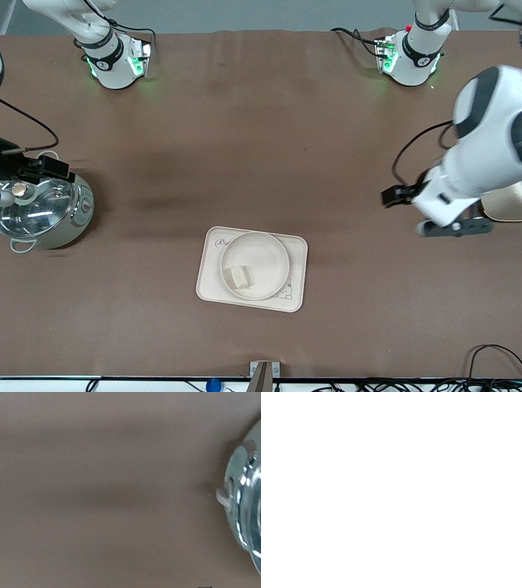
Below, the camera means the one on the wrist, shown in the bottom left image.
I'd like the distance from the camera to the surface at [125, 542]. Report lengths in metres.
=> 0.527 metres from the camera.
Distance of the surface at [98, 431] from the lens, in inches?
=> Maybe 19.1 inches.
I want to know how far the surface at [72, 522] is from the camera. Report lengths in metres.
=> That's 0.534 metres.
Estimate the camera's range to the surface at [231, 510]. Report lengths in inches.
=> The depth is 14.9 inches.
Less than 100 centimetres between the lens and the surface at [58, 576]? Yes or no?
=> Yes
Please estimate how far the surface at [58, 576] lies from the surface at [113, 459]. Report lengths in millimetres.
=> The distance is about 219 millimetres.
